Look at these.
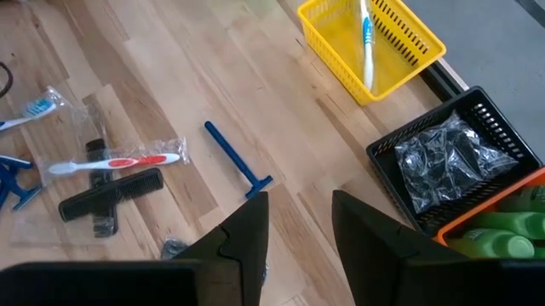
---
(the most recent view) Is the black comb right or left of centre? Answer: left
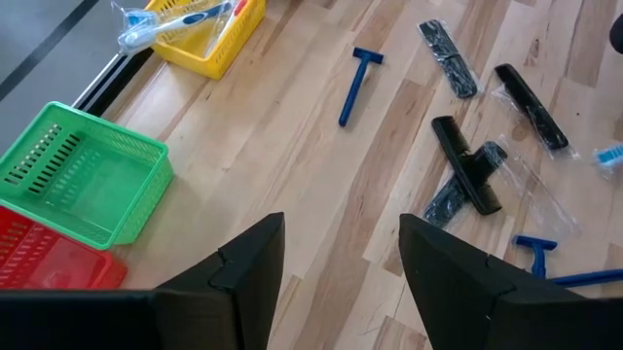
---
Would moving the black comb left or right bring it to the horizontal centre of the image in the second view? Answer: left
